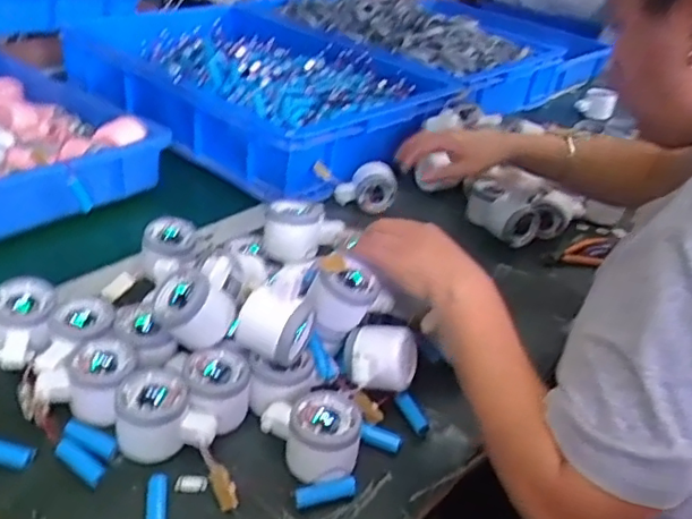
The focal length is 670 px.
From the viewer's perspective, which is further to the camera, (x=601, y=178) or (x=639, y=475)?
(x=601, y=178)

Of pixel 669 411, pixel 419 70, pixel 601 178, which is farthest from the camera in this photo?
pixel 419 70

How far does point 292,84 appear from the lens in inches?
39.67

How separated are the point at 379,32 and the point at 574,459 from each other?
990mm

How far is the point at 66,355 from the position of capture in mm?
565

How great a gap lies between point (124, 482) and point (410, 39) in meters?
0.992

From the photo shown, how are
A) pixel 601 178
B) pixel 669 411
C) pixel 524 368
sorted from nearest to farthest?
1. pixel 669 411
2. pixel 524 368
3. pixel 601 178

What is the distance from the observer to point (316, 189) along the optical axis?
915mm

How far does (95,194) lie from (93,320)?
0.238 m

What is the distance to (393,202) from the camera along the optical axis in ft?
3.095

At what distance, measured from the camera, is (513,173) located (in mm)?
923

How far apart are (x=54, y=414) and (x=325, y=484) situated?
23.4cm

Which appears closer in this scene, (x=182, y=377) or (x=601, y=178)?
(x=182, y=377)

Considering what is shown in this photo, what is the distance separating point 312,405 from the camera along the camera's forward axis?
55.2 cm

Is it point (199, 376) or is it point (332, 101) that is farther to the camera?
point (332, 101)

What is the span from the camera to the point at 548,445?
49.2 cm

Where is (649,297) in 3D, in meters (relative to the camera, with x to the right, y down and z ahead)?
(0.202, 0.025, 0.456)

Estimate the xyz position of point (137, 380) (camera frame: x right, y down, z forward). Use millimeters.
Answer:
(-172, 100, 544)

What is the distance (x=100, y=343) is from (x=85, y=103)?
20.90 inches

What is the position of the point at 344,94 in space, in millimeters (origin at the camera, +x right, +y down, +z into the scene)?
(-2, -255, 1037)

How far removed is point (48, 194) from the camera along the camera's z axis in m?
0.746

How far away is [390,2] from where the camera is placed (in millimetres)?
1345

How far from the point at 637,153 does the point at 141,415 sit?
0.678 meters
